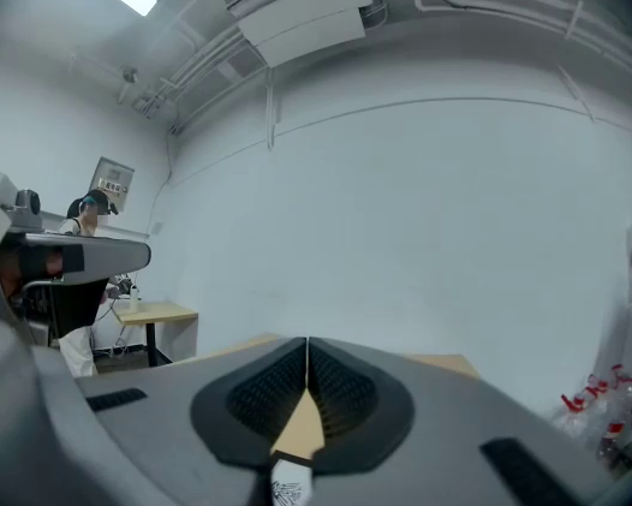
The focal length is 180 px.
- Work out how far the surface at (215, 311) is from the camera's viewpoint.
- 105.8 centimetres
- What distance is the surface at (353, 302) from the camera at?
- 74.6 centimetres
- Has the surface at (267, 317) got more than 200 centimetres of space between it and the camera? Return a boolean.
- false
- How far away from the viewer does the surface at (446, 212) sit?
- 64.6 centimetres
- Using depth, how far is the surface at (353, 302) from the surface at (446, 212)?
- 53.5 centimetres
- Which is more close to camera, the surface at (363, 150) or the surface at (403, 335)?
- the surface at (403, 335)
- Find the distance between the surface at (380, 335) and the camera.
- 68.3 centimetres
